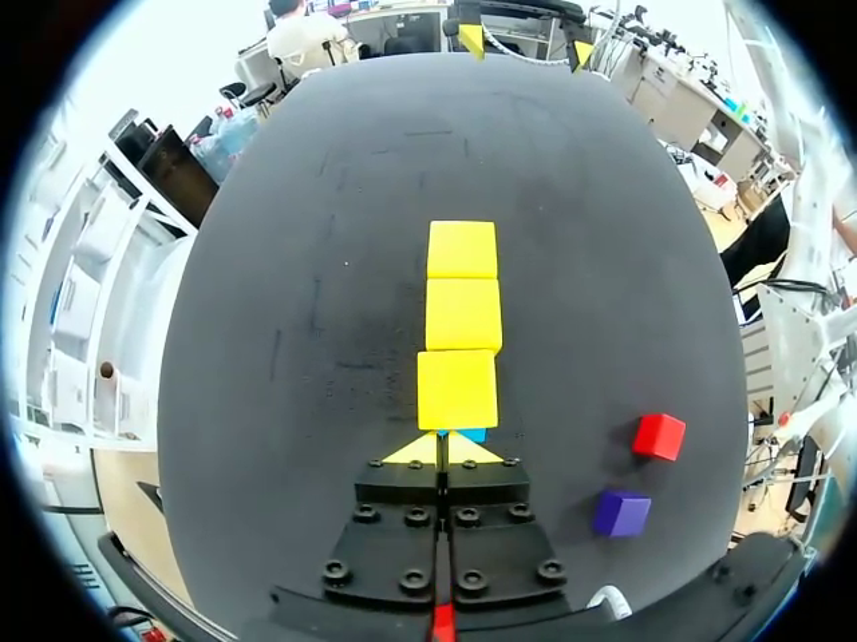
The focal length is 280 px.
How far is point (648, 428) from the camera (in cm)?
16.1
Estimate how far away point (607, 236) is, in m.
0.228
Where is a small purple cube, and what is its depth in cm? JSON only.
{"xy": [623, 511], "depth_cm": 13.2}
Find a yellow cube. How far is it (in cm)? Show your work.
Pixel: (457, 381)
Opposite edges: (455, 350), (458, 428)
Apparent size = √((458 − 455)² + (428 − 350)²) = 78 px
Actual size ≈ 3.0 cm
Distance from the camera = focal length × actual size ÷ apparent size = 280 × 3.0 ÷ 78 = 10.8 cm
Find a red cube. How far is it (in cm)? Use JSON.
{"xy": [659, 440], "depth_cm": 14.5}
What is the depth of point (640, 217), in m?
0.236
